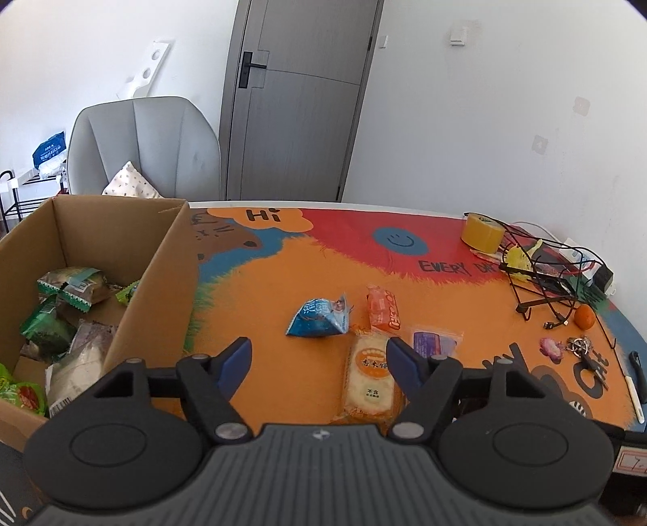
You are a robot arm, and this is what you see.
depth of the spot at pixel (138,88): 114 cm.
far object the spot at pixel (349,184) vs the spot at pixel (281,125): The spot at pixel (349,184).
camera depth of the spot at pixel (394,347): 12 cm.
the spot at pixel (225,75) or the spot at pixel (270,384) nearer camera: The spot at pixel (270,384).
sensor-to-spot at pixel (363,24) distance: 134 cm.
